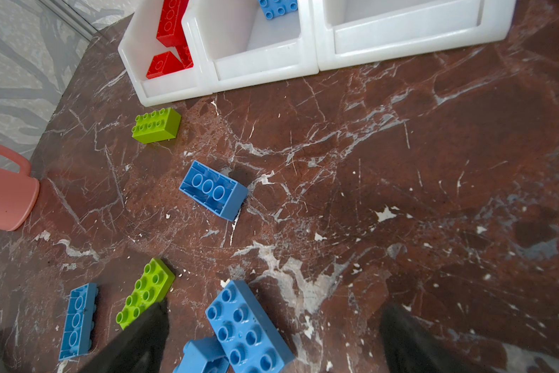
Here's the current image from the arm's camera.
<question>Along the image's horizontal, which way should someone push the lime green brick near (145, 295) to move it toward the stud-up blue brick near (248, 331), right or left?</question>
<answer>Right.</answer>
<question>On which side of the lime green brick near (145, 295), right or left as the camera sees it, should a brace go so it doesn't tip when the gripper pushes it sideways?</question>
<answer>Left.</answer>
